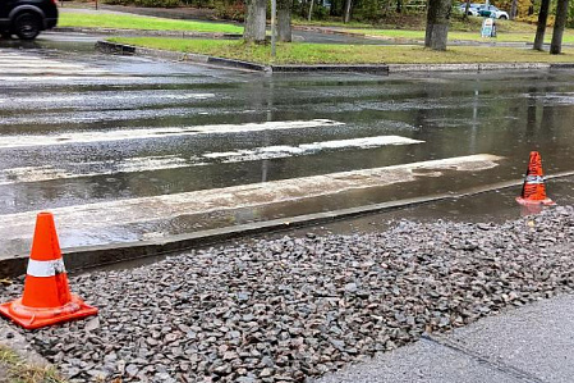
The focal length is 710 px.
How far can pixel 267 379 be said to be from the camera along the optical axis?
3.42 m

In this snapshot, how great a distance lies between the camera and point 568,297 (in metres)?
4.64

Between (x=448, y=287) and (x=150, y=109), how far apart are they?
751 centimetres

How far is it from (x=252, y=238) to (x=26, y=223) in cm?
178

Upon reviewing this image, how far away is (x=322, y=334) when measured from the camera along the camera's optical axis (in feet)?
12.7

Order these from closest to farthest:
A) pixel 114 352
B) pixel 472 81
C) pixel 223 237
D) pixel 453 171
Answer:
pixel 114 352
pixel 223 237
pixel 453 171
pixel 472 81

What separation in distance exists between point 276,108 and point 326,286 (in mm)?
7830

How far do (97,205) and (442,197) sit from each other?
131 inches

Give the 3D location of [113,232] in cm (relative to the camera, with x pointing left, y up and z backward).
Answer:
(136, -32, -562)

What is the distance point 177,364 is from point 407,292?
1.65 metres

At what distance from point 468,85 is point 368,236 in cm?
1308

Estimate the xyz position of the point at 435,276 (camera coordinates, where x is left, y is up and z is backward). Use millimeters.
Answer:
(-998, -567, -4759)

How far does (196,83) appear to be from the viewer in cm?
1452

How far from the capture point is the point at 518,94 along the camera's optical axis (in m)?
16.5

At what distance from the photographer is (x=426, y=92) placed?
51.0 ft

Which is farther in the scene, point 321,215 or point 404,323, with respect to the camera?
point 321,215

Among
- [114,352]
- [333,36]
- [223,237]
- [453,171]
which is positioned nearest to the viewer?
[114,352]

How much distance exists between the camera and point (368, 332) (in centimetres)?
397

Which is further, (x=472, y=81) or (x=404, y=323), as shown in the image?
(x=472, y=81)

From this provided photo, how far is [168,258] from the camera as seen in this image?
16.8 feet

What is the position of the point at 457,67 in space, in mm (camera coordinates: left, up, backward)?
(-5342, 3895, -22075)

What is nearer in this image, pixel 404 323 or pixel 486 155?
pixel 404 323

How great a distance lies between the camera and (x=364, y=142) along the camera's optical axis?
965 cm
